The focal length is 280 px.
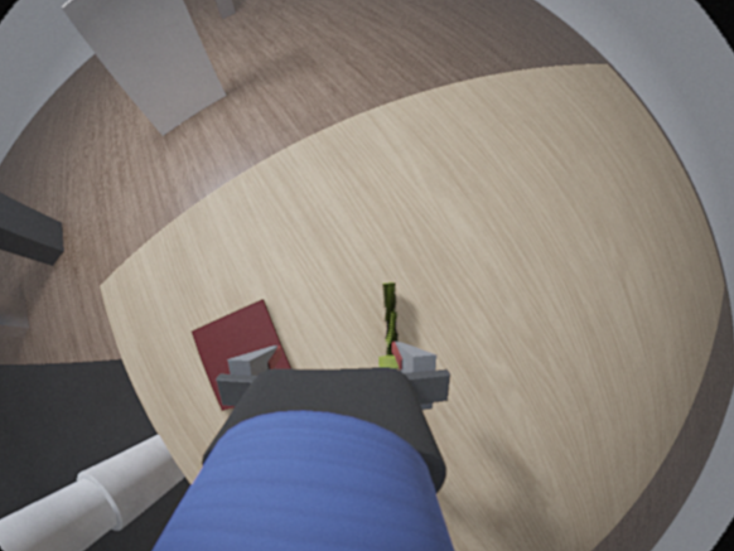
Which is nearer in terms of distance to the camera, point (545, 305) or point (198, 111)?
point (545, 305)

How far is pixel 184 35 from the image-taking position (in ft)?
2.29

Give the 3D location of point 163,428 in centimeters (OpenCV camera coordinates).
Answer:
(-19.9, 14.9, 18.8)

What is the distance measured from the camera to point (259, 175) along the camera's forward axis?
24.3 cm

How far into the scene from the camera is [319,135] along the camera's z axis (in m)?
0.26

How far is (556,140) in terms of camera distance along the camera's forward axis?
0.28 m

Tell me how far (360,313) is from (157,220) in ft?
4.27

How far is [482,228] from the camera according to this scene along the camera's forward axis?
247 mm

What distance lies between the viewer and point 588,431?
0.700 feet

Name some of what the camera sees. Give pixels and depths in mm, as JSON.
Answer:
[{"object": "bolt", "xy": [390, 324], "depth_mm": 209}, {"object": "tile", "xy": [236, 341], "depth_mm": 207}]

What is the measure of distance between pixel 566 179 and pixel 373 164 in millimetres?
249

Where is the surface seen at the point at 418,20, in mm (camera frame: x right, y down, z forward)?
(412, -1953, 1446)

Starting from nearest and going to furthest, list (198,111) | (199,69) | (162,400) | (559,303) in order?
(162,400) < (559,303) < (199,69) < (198,111)

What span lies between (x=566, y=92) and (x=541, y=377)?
469 millimetres

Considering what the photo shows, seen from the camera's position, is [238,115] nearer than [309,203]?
No

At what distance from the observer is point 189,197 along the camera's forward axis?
105.1 cm

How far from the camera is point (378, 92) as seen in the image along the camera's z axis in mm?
1228

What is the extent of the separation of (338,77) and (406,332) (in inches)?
60.45
